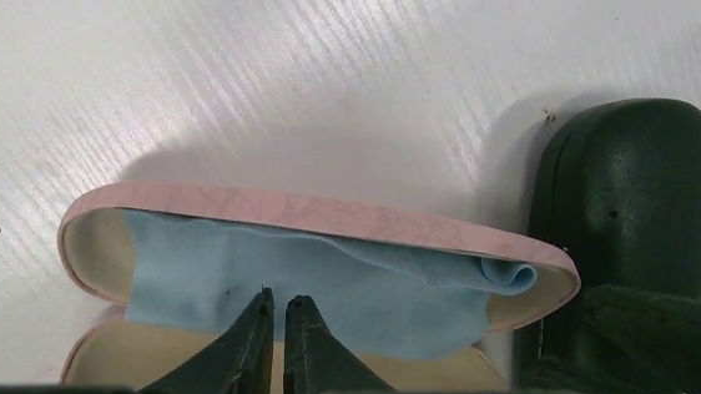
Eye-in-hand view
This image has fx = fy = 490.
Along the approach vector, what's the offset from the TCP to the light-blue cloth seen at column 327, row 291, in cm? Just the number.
1.5

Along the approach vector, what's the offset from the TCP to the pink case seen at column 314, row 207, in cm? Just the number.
0.9

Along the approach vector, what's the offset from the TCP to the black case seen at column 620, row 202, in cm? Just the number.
3.0

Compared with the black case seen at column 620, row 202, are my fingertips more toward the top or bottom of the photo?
bottom

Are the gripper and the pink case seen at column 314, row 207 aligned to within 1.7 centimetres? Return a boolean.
false

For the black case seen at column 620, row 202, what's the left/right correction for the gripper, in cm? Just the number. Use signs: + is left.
-10.9

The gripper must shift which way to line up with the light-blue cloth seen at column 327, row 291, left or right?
right

